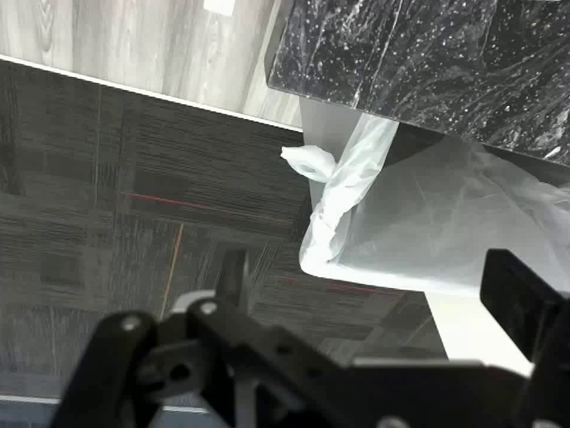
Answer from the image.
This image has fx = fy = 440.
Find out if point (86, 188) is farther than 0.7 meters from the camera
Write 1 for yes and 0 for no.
1

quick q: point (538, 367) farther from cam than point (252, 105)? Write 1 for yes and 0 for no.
0

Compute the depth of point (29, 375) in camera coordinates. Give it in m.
2.64 meters

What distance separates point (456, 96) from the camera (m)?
0.31 meters

